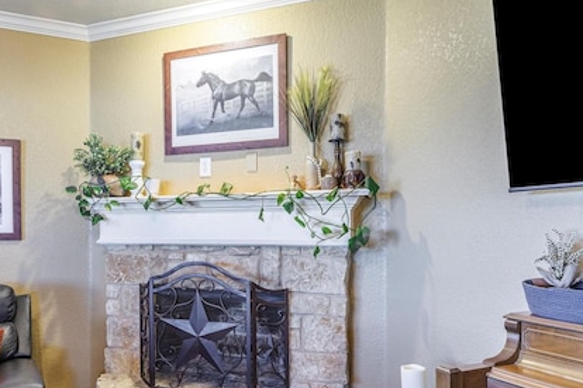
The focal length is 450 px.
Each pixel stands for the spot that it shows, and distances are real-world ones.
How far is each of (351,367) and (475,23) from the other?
1.80 m

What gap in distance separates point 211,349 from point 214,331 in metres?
0.11

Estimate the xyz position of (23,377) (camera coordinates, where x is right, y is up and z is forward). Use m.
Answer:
(-1.27, -0.87, 1.94)

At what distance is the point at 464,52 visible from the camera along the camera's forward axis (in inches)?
84.8

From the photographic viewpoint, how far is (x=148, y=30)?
117 inches

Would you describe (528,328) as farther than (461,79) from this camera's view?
No

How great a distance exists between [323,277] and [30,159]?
2.07 meters

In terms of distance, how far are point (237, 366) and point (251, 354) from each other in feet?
0.68

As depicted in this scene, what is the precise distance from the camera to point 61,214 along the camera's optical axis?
292 cm

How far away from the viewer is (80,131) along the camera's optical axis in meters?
3.04

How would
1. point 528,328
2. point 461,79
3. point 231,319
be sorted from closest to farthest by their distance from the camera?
point 528,328, point 461,79, point 231,319

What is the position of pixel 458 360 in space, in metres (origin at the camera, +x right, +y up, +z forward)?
(0.74, -0.76, 2.08)

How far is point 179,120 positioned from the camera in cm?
287

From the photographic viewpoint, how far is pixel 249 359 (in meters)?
2.37

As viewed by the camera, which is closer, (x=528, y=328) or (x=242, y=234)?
(x=528, y=328)

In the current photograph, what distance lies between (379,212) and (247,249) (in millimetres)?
764

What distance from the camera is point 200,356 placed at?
2.51m

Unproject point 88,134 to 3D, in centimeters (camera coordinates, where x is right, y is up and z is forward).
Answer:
(-143, 42, 306)

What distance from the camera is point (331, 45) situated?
8.74 feet

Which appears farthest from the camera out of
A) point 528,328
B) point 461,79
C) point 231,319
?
point 231,319

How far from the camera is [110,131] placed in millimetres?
3013

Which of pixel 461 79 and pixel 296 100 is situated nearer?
pixel 461 79

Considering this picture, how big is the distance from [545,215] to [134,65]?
2522 mm
